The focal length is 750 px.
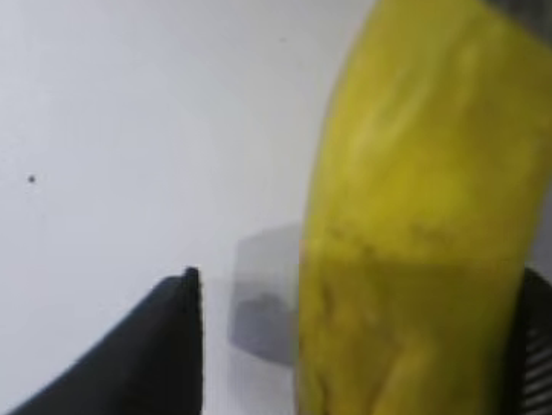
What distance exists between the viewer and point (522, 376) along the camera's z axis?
0.331 ft

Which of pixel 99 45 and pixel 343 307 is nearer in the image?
pixel 343 307

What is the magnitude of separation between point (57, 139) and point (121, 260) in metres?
0.027

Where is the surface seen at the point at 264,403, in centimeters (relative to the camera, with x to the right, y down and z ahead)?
(-0.2, 4.1, 15.9)

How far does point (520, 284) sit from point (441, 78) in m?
0.035

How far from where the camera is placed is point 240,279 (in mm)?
152

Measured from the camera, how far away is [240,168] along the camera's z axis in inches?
5.75

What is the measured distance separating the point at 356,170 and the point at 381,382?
2.8cm

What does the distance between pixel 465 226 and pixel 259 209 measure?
0.199ft

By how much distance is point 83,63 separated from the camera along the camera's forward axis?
144 mm

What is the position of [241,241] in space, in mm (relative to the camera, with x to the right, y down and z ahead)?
(-7, 7, 150)

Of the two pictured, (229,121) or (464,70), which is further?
(229,121)

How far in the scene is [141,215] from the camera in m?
0.151

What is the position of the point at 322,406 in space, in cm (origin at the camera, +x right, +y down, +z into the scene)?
(0.6, 2.7, 10.4)

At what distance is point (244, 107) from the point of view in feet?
0.468

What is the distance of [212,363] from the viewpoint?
15.9 centimetres

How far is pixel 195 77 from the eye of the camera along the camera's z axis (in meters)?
0.142

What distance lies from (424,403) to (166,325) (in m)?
0.035

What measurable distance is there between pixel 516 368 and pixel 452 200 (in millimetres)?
28

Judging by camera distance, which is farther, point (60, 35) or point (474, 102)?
point (60, 35)

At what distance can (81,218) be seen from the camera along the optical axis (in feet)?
0.501
